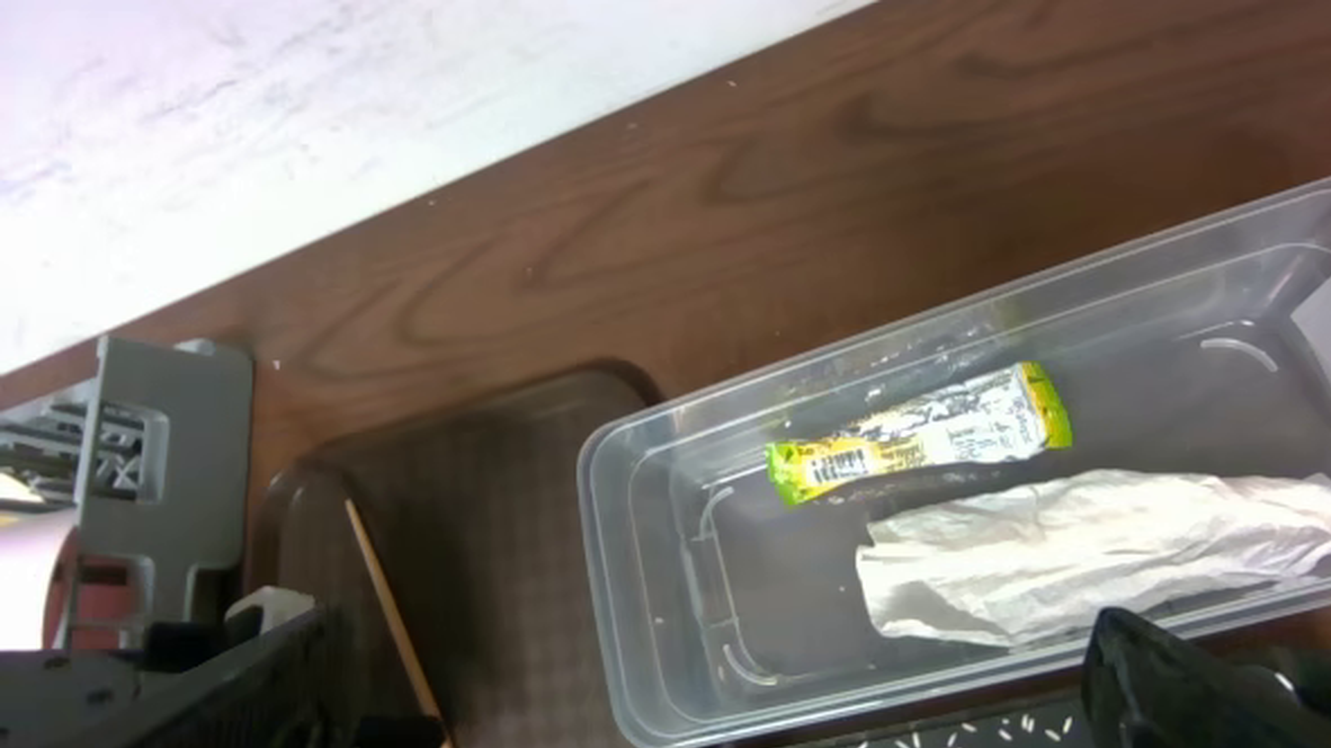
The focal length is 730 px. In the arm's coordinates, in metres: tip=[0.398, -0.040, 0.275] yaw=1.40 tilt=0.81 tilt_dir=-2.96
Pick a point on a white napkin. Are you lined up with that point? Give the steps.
White napkin: at (1102, 544)
Going straight down, the gripper lands at: (917, 654)
Offset right in the picture: about 0.082 m
Offset up in the picture: about 0.045 m
Picture right, in the arm's axes = (cos(yaw), sin(yaw)) = (cos(1.40), sin(1.40)) = (0.170, 0.985)
Picture up, in the arm's axes = (-sin(yaw), cos(yaw)) = (-0.985, 0.170)
Move = offset right * picture right + offset up * picture up = 0.082 * (0.170, 0.985) + 0.045 * (-0.985, 0.170) = (-0.030, 0.088) m
Target = tip + move = (0.398, -0.040) + (-0.030, 0.088) = (0.368, 0.048) m
Length of the move = sqrt((-0.030)^2 + 0.088^2) = 0.093 m
Lined up (within 0.02 m)? 0.093 >= 0.02, so no
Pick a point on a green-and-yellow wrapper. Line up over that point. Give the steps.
Green-and-yellow wrapper: at (922, 429)
Going straight down, the gripper lands at: (917, 654)
Offset right in the picture: about 0.013 m
Offset up in the picture: about 0.098 m
Picture right, in the arm's axes = (cos(yaw), sin(yaw)) = (cos(1.40), sin(1.40)) = (0.170, 0.985)
Picture up, in the arm's axes = (-sin(yaw), cos(yaw)) = (-0.985, 0.170)
Move = offset right * picture right + offset up * picture up = 0.013 * (0.170, 0.985) + 0.098 * (-0.985, 0.170) = (-0.094, 0.029) m
Target = tip + move = (0.398, -0.040) + (-0.094, 0.029) = (0.304, -0.011) m
Length of the move = sqrt((-0.094)^2 + 0.029^2) = 0.098 m
Lined up to begin with (within 0.02 m)? 0.098 >= 0.02, so no
